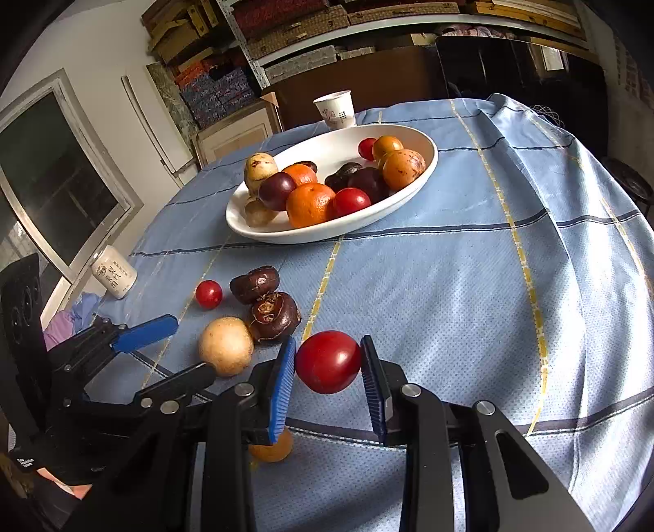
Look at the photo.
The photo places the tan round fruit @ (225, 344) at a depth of 16.1 cm.
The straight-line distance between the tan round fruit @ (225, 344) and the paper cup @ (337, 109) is 42.5 cm.
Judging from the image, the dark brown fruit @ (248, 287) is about 4.0 cm long.
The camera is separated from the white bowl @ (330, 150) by 35.0 cm.
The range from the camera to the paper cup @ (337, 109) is 38.2 cm.
